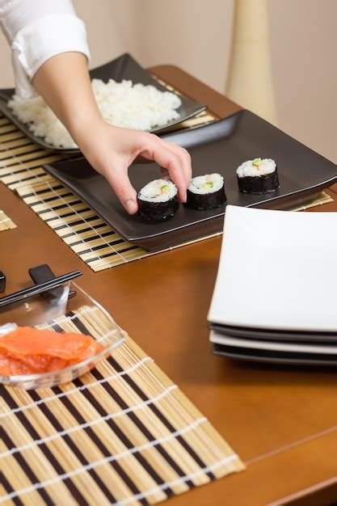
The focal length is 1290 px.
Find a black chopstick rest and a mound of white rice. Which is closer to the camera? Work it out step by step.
Black chopstick rest: pixel (46, 276), depth: about 120.5 cm
Mound of white rice: pixel (110, 107), depth: about 151.0 cm
Depths: 120.5 < 151.0
Answer: black chopstick rest
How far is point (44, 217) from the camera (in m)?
1.345
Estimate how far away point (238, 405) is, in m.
1.058
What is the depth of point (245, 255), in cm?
117.5
